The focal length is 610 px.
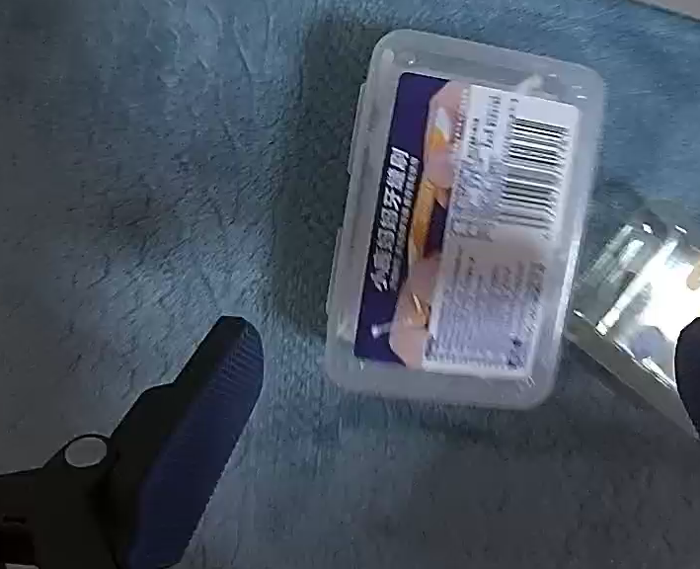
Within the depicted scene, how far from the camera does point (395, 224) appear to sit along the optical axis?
14.2 centimetres

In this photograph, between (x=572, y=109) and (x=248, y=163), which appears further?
(x=248, y=163)

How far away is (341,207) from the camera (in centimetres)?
17.3

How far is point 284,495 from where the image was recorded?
195 mm

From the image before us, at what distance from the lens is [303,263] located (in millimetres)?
177

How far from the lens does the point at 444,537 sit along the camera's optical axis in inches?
7.78

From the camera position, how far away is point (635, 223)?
16.8 centimetres

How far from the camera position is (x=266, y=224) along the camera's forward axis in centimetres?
17.5

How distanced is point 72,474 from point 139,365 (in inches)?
4.45

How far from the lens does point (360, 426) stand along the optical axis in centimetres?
18.8

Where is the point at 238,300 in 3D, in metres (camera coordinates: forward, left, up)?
(0.181, 0.033, -0.006)

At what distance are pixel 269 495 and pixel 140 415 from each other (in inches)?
4.62

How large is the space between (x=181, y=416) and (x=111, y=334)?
4.27 inches

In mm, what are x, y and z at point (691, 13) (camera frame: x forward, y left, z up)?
(148, -102, 79)

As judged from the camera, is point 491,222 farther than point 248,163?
No

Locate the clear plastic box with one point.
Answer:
(467, 217)

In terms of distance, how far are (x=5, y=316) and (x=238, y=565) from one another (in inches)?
4.59

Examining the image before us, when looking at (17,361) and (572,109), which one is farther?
(17,361)
